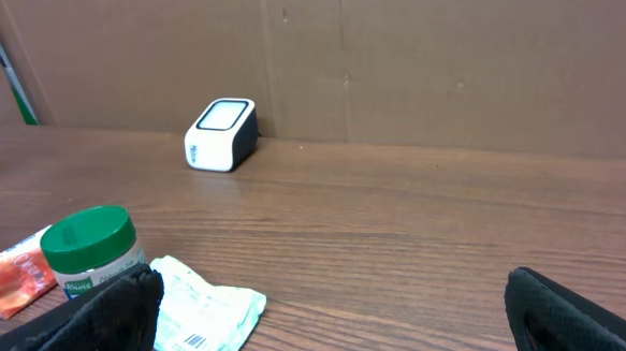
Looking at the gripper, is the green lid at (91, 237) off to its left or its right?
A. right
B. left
B.
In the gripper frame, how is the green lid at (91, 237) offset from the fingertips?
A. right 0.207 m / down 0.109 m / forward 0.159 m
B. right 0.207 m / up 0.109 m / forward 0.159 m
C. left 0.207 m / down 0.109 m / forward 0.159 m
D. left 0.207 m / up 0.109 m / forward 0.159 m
C.
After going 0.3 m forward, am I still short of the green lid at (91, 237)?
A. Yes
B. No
B.
